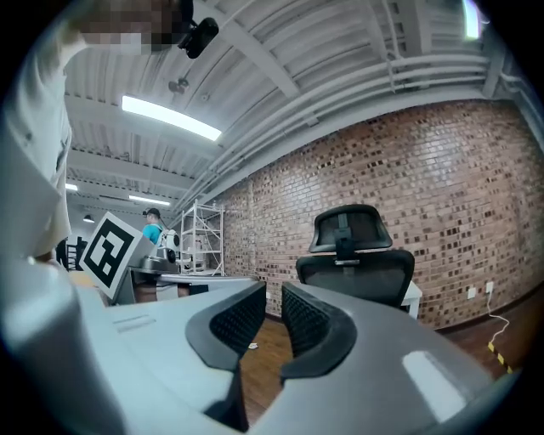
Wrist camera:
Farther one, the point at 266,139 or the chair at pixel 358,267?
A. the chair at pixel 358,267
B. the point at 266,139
B. the point at 266,139

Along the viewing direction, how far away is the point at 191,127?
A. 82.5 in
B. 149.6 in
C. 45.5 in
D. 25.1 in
C. 45.5 in

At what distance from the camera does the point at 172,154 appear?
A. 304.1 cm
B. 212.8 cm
B. 212.8 cm

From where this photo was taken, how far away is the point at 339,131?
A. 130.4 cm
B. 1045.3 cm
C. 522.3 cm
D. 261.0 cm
A. 130.4 cm

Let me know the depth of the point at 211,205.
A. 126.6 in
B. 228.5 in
A. 126.6 in

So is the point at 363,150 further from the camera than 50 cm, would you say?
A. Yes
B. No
A. Yes

